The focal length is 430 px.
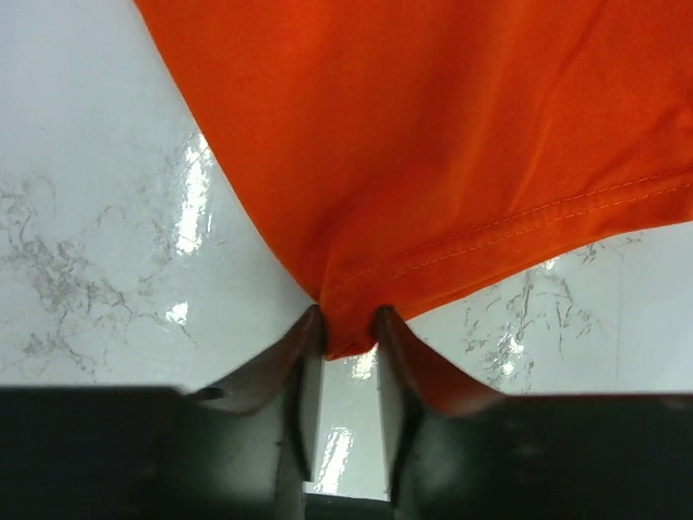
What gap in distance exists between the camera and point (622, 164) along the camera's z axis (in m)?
0.151

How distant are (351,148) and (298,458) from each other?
0.304ft

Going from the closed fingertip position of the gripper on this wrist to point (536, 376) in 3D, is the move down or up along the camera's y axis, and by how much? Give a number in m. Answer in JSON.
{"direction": "down", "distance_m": 0.028}

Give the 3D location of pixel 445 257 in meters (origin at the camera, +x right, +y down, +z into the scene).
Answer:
(0.033, -0.001, 0.149)

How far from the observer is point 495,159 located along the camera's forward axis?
0.143 m

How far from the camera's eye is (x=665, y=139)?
15.0cm

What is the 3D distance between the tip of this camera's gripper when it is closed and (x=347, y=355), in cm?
1.8

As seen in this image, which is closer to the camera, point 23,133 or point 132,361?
point 23,133

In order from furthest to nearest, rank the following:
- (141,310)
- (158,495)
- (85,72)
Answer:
(141,310), (85,72), (158,495)

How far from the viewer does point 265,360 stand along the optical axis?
96 millimetres

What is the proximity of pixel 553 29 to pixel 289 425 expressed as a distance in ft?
0.458

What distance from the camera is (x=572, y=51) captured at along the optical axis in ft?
0.452

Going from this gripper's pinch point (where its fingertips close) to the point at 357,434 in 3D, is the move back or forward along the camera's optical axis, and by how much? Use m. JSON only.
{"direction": "forward", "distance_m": 0.020}

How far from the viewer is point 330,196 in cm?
14.2

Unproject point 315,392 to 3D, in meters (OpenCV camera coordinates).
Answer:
(-0.011, 0.040, 0.131)

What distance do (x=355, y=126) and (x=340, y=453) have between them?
0.126 metres

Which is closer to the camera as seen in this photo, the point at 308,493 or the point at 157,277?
the point at 157,277

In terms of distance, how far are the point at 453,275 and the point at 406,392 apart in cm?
7.9

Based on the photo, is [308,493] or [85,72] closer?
[85,72]

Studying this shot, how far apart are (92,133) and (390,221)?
9.6 cm

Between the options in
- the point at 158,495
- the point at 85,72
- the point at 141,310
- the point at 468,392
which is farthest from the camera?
the point at 141,310

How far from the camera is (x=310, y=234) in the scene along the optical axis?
0.144 meters

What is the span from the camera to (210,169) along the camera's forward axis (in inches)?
5.26

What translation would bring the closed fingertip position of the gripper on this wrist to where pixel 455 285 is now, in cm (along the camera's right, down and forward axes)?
(3.8, -1.0, 0.3)

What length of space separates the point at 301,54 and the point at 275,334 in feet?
0.304

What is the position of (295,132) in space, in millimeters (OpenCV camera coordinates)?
(-18, -40, 133)

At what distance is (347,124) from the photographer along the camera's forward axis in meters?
0.136
